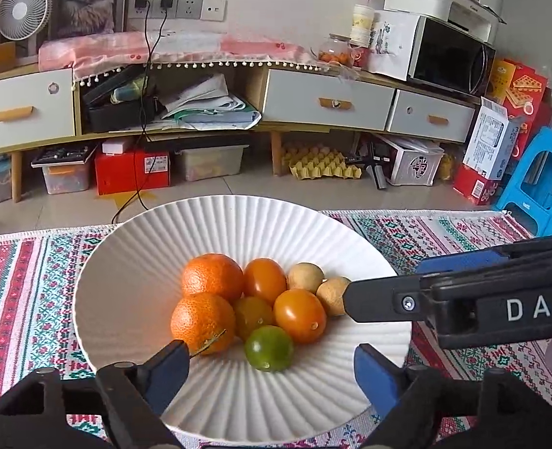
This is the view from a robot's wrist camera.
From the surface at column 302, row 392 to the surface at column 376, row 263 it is 0.096 m.
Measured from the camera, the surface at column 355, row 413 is 0.128 m away.
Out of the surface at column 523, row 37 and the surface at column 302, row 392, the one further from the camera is the surface at column 523, row 37.
